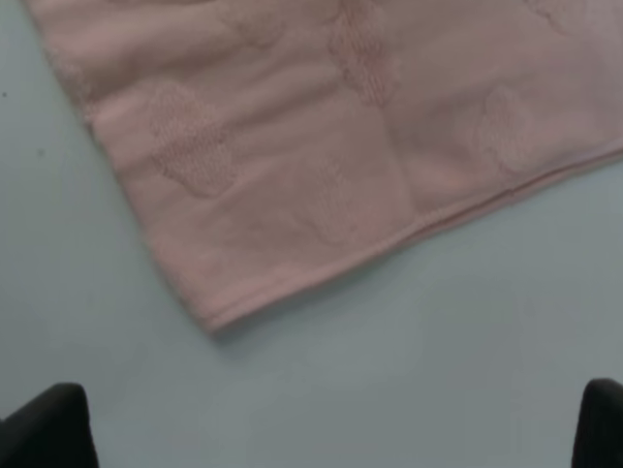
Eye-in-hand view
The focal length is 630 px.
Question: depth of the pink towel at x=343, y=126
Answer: Roughly 27.8cm

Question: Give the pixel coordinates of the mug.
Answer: Not in frame

